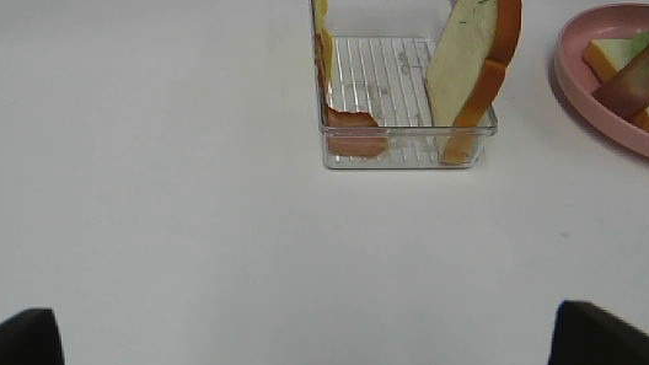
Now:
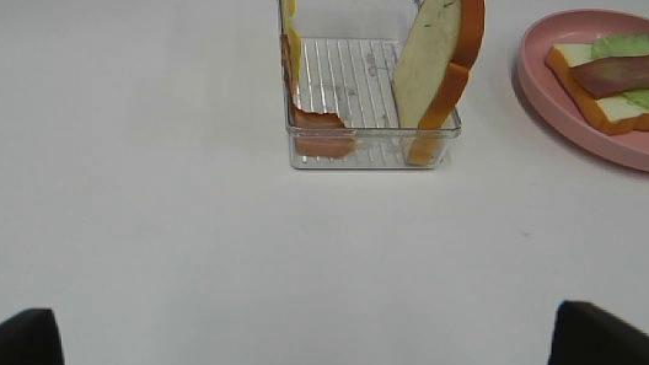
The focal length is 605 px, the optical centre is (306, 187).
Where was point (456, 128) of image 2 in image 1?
[492, 126]
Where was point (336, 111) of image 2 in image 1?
[368, 110]
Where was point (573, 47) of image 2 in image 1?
[612, 42]
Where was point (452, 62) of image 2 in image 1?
[489, 59]
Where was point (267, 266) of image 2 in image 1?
[301, 265]
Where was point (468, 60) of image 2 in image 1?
[505, 57]
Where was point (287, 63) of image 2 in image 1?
[320, 62]
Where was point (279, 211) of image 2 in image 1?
[313, 211]
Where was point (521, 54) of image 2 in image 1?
[558, 50]
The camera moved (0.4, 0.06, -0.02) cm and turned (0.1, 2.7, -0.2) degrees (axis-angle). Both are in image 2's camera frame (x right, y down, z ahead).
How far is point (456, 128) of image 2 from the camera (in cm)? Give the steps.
In image 1: (492, 126)
Lens distortion: small
Corrected for the turn = (492, 126) rotated by (-0.1, -2.7, 0.2) degrees = (461, 128)
Parallax in x = 461 - 456 = 5 px, too small to triangulate
Estimated depth ~ 45.3 cm
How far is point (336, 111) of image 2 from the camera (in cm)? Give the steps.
In image 1: (368, 110)
Lens distortion: small
Corrected for the turn = (368, 110) rotated by (-0.1, -2.7, 0.2) degrees = (340, 112)
Parallax in x = 340 - 336 = 4 px, too small to triangulate
Estimated depth ~ 52.8 cm
